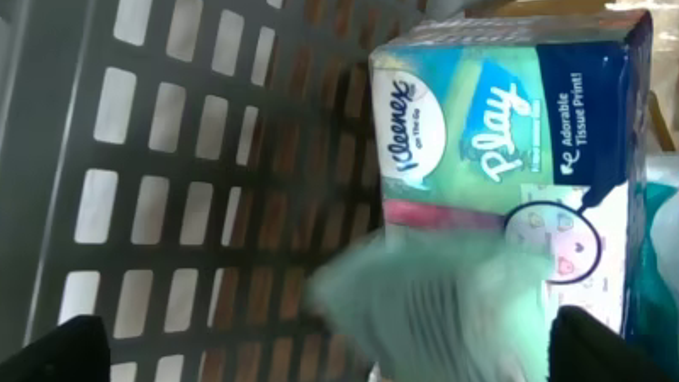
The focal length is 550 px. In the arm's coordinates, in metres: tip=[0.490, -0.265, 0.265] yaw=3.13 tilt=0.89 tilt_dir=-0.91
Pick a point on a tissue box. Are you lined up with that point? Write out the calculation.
Tissue box: at (510, 94)
Spot straight below the gripper: (472, 314)
Gap right in the picture: about 0.017 m
Gap up in the picture: about 0.060 m
Picture right, in the arm's axes = (cos(yaw), sin(yaw)) = (cos(3.13), sin(3.13)) = (-1.000, 0.012)
Picture up, in the arm's axes = (-sin(yaw), cos(yaw)) = (-0.012, -1.000)
Move = gap right * picture right + gap up * picture up = 0.017 * (-1.000, 0.012) + 0.060 * (-0.012, -1.000) = (-0.018, -0.060) m
New position = tip + move = (0.490, -0.265) + (-0.018, -0.060) = (0.472, -0.325) m
Distance to move = sqrt((-0.018)^2 + (-0.060)^2) = 0.063 m
Lined up (within 0.02 m)? 0.063 >= 0.02, so no
